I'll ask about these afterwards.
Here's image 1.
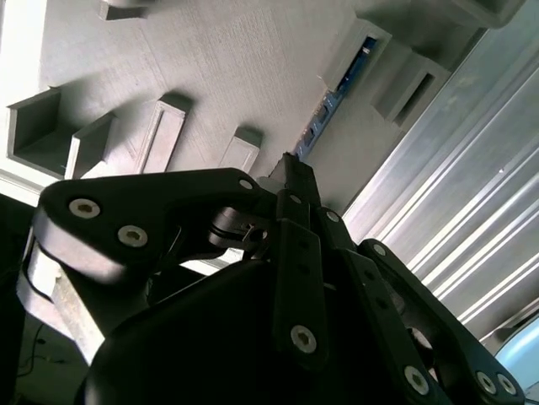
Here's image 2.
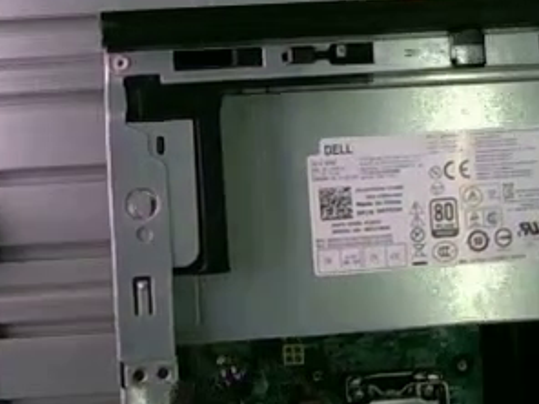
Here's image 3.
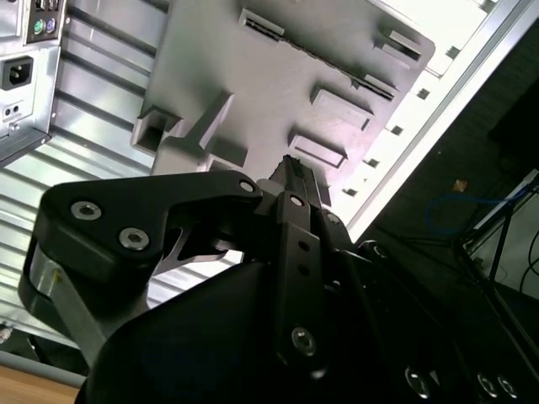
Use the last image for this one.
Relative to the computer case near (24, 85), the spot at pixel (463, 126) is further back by 839 millimetres.
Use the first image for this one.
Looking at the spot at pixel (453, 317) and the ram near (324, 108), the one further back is the ram near (324, 108).
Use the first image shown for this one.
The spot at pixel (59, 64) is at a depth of 188 millimetres.
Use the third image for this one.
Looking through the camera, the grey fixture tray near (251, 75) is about 297 millimetres away.
